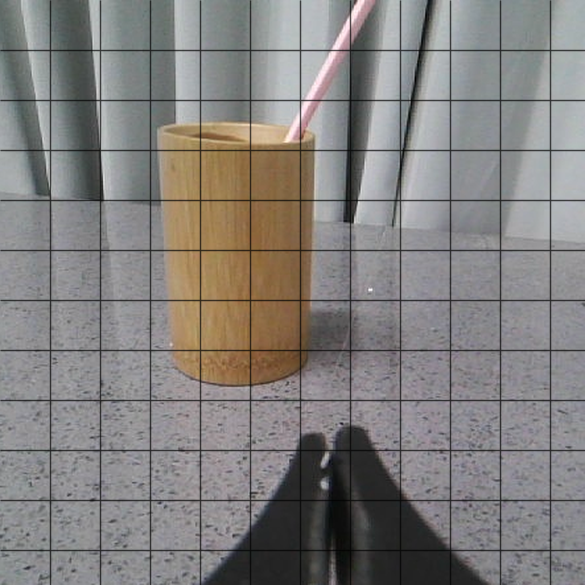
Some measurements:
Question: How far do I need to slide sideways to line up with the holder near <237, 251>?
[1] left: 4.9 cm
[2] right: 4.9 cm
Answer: [1]

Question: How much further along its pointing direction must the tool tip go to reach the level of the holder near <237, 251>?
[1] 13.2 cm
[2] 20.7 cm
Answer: [2]

